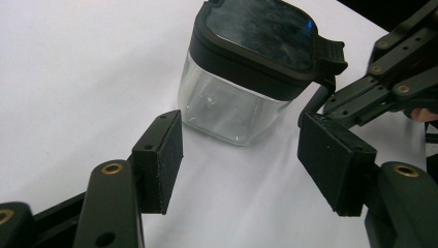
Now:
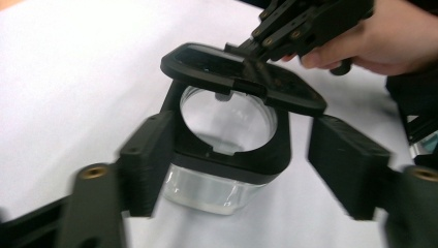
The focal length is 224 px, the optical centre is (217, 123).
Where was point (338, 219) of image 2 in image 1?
hidden
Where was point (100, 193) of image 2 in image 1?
on the gripper
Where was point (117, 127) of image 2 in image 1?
[175, 35]
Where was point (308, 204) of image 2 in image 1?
hidden
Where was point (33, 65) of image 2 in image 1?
out of view
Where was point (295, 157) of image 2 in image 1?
hidden
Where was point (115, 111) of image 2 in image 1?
[175, 24]
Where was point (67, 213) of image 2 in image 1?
on the gripper
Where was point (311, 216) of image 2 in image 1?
hidden
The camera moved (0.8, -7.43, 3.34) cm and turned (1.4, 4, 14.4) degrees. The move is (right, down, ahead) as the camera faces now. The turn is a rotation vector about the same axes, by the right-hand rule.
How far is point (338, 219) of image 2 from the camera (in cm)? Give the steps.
In image 1: hidden, so can't triangulate
Depth ≈ 18.8 cm
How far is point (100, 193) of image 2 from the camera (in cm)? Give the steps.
In image 1: it moves with the camera, so can't triangulate
Depth ≈ 6.0 cm
